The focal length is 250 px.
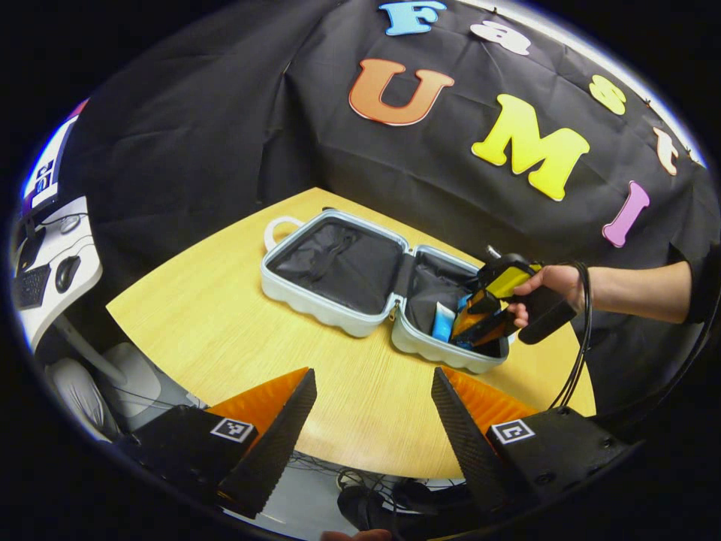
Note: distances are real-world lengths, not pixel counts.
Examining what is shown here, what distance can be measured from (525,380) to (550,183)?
0.628 meters

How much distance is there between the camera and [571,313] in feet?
0.730

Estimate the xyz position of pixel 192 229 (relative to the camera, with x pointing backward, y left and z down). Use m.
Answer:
(-0.698, 0.605, -0.167)

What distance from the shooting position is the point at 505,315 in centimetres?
34.4

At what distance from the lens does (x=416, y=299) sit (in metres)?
0.434

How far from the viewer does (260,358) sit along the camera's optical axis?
29.9 cm

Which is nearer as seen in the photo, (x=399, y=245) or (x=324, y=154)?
(x=399, y=245)

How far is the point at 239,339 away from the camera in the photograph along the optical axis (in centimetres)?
30.7

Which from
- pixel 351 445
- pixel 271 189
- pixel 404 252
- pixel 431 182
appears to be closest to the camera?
pixel 351 445

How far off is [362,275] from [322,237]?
12.7 centimetres

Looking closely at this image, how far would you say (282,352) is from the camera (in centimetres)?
31.9

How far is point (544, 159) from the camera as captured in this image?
18.79 inches

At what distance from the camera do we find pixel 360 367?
1.115 ft

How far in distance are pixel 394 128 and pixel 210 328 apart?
711mm

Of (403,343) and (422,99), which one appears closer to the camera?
(403,343)

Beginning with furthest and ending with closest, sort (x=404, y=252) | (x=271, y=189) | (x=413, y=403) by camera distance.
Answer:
(x=271, y=189) → (x=404, y=252) → (x=413, y=403)

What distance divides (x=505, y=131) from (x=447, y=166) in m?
0.223

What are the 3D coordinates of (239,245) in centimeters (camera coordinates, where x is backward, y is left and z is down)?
(-45.4, 25.2, -6.0)

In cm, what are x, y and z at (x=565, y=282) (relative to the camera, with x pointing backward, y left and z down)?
(-23.7, -27.4, 1.6)

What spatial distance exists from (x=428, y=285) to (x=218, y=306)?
405mm

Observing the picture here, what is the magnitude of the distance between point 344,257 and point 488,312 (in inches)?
11.21

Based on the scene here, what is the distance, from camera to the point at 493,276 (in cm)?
36.4
